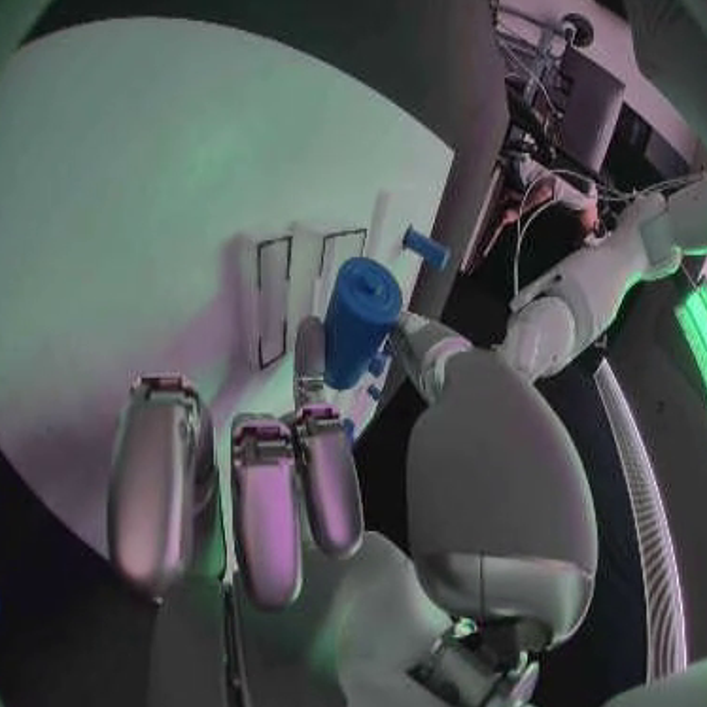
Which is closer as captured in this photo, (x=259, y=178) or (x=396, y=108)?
(x=259, y=178)

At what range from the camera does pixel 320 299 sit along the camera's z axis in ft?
0.479

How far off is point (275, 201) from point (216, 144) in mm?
37

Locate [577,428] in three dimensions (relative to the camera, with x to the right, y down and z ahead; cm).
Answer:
(173.6, 41.8, 146.0)

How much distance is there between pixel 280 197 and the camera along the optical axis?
110mm

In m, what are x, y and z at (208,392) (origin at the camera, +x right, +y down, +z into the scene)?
(-0.074, 0.014, 0.118)

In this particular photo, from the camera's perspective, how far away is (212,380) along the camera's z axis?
0.386 feet

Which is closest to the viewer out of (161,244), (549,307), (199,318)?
(161,244)

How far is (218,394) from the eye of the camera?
0.124 meters

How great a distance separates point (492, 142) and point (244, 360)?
570mm

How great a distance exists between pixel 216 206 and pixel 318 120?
0.198 ft

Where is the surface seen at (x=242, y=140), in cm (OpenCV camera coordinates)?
(-4.3, -6.7, 8.3)

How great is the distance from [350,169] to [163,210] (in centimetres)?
10.6

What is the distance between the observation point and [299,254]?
0.386 ft

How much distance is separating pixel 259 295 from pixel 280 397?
0.262 feet

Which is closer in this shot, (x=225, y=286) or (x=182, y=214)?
(x=182, y=214)

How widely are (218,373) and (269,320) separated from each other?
0.034 m

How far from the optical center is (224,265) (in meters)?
0.100

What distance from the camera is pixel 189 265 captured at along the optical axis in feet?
0.284

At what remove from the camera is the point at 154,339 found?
8.3 centimetres

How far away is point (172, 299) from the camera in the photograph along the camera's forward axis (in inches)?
3.35

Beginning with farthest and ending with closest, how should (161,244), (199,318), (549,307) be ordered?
(549,307) > (199,318) > (161,244)

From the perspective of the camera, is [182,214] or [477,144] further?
[477,144]
